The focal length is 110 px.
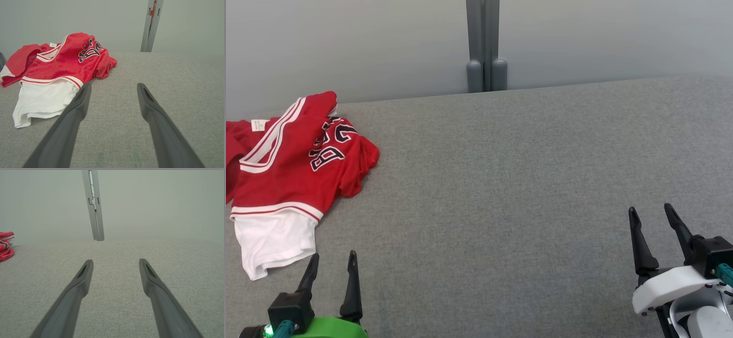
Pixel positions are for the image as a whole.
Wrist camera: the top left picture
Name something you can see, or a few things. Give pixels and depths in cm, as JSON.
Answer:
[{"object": "garment", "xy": [59, 70], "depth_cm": 27.2}]

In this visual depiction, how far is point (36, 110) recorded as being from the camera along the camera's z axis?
19.6 cm

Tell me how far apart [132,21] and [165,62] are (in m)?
0.407

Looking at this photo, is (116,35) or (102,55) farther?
(116,35)

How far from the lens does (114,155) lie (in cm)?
16.4

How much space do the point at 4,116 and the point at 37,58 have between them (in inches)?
6.45

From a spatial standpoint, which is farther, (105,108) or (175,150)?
(105,108)

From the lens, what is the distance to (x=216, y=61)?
393mm

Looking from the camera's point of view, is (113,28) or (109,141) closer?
(109,141)

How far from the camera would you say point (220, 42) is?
715 mm

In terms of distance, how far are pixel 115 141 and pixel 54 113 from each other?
118 millimetres

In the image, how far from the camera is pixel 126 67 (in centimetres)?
33.4

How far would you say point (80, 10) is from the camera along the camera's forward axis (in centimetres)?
60.7

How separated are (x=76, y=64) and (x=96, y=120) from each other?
0.559 ft

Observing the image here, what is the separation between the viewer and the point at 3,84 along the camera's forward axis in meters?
0.278

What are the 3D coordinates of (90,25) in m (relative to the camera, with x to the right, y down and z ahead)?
(-0.129, -0.347, 0.656)

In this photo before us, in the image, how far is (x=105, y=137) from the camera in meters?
0.182

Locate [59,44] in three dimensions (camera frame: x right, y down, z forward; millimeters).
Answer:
(-176, -132, 371)
